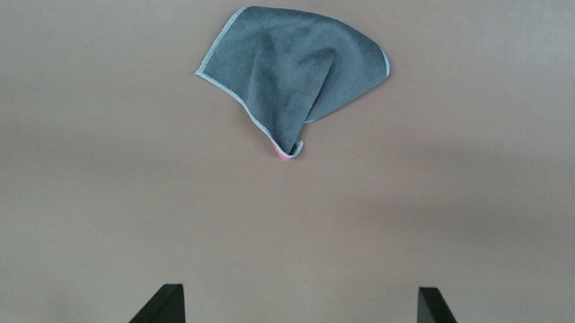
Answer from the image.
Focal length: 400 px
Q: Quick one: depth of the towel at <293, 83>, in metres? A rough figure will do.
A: The camera is 0.54 metres from the towel at <293, 83>.
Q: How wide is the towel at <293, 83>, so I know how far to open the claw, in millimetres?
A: Maybe 184 millimetres.
